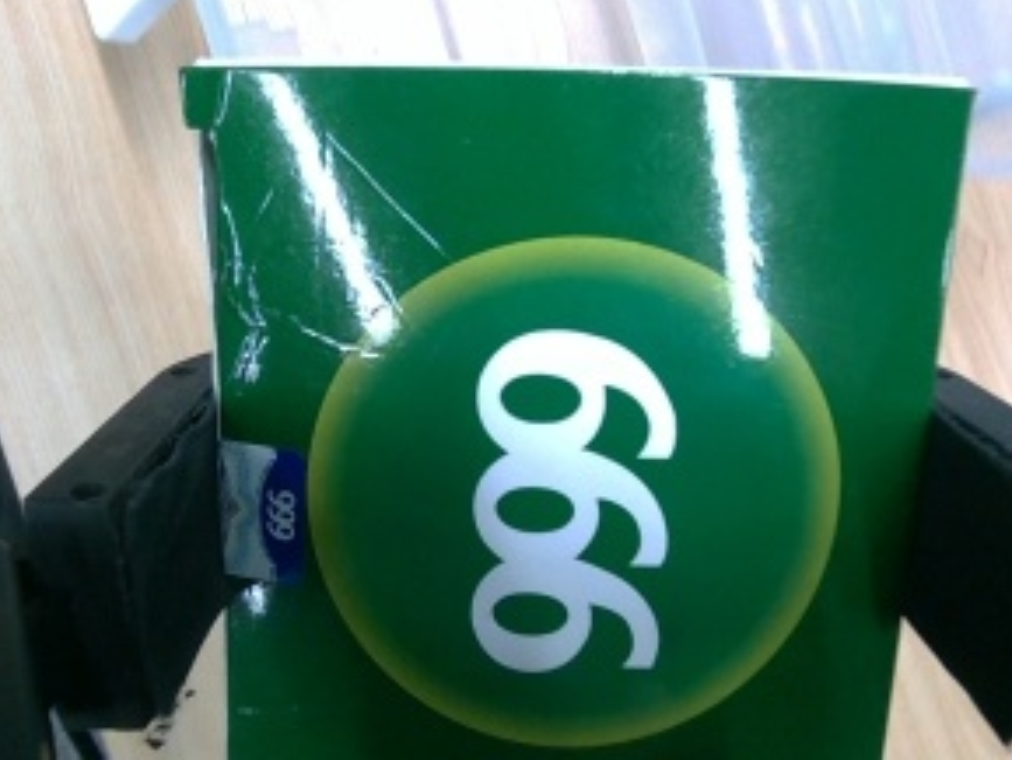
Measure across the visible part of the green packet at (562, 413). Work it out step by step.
Actual size ≈ 7.4 cm
Edge pixels: (222, 413), (926, 413)
Size in pixels = 926 - 222 = 704 px
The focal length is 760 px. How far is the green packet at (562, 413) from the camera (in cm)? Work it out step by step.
Depth = focal length · actual size / size in pixels = 760 · 7.4 / 704 = 8.0 cm
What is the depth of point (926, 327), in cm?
7.7
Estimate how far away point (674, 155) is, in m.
0.074
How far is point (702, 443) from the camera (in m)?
0.078
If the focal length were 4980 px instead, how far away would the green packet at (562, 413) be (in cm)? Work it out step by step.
Depth = focal length · actual size / size in pixels = 4980 · 7.4 / 704 = 52.3 cm
